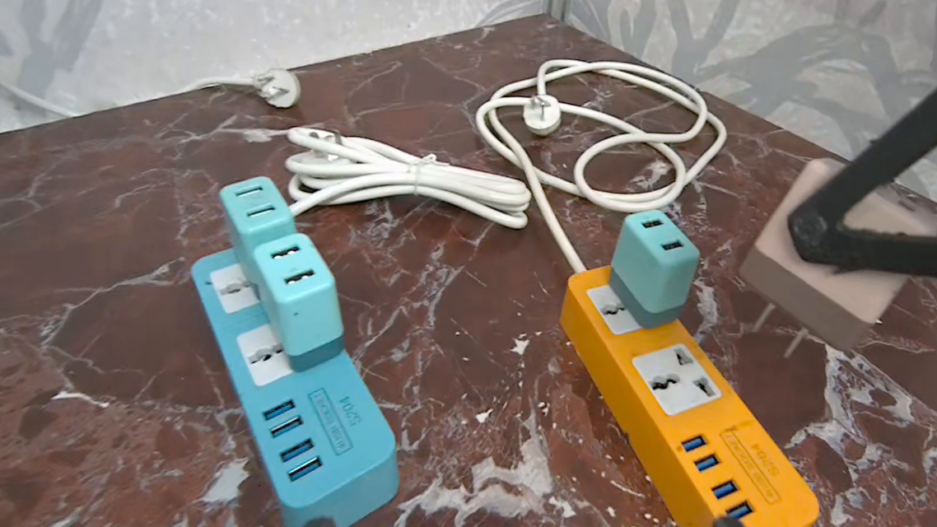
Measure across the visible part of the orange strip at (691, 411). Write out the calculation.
True size ~ 5.7 cm
Opposite edges: (633, 448), (731, 387)
Apparent size = sqrt((731 - 633)**2 + (448 - 387)**2) = 115 px
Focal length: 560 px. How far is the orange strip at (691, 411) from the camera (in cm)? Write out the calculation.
Distance from the camera = focal length * true size / apparent size = 560 * 5.7 / 115 = 27.8 cm
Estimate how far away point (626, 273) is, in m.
0.307
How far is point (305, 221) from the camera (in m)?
0.391
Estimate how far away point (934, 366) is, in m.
0.351
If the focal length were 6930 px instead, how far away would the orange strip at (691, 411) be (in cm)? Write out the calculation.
Distance from the camera = focal length * true size / apparent size = 6930 * 5.7 / 115 = 343.5 cm
